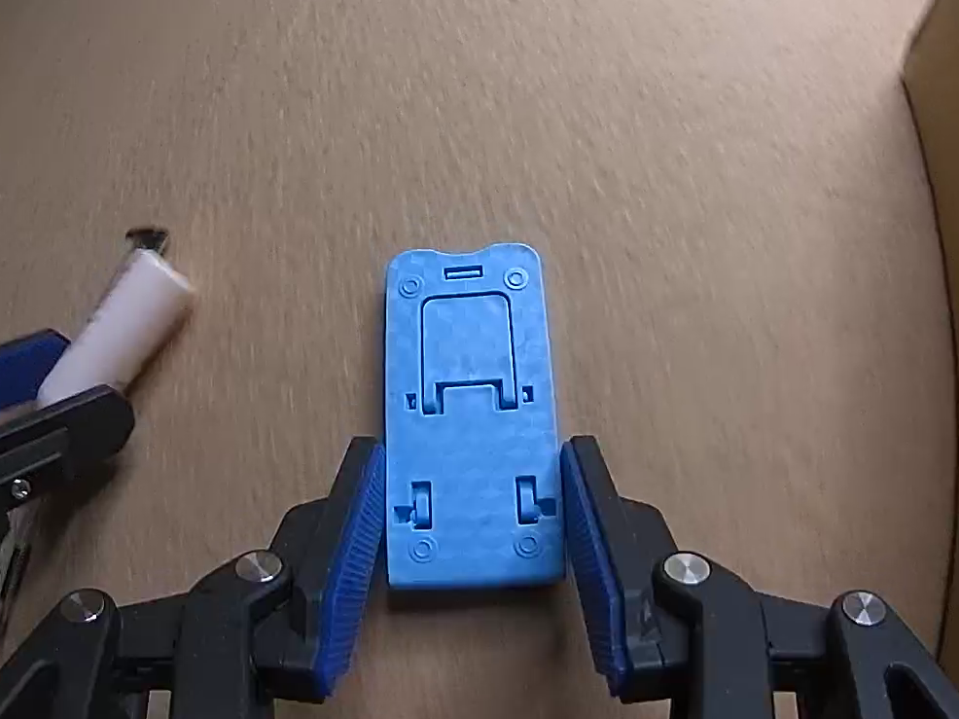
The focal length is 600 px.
Question: For a two-finger grasp, how wide is the blue stand?
1. 6.0 cm
2. 3.6 cm
Answer: 2. 3.6 cm

Question: distance camera the blue stand
1. 12.5 cm
2. 6.5 cm
3. 3.4 cm
4. 1.7 cm
Answer: 1. 12.5 cm

